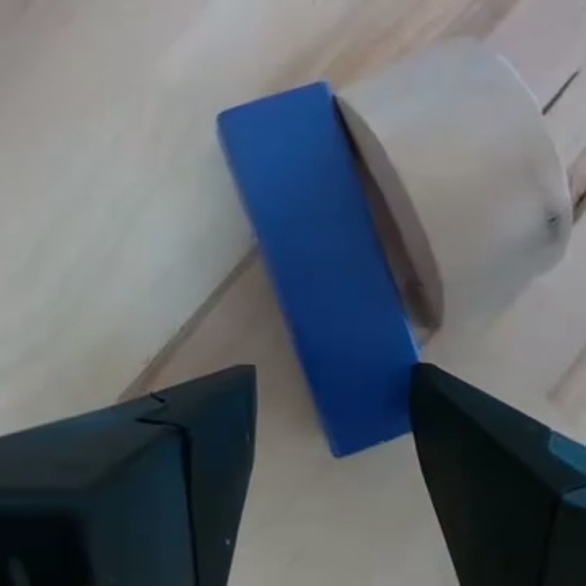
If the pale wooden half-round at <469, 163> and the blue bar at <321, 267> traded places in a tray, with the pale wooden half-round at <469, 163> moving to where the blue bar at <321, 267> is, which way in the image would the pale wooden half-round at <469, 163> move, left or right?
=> Left
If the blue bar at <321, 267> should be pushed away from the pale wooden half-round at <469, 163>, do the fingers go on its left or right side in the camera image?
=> Right
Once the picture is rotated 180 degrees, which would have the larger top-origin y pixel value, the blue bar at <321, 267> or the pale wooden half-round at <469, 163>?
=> The pale wooden half-round
